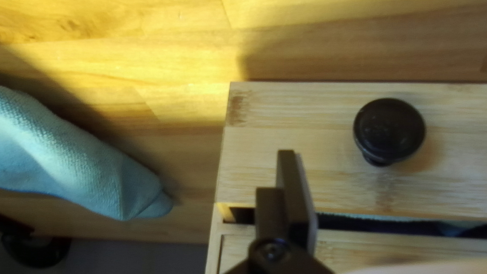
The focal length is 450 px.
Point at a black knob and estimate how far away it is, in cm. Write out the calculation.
Position in the image: (388, 131)
Opposite edges: (355, 142), (422, 117)
Size in pixels = √((422 − 355)² + (142 − 117)²) = 72 px
Actual size ≈ 3.1 cm
Distance = focal length × actual size / size in pixels = 450 × 3.1 / 72 = 19.4 cm
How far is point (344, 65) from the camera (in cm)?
23.6
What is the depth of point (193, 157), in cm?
37.0
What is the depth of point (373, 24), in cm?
20.5
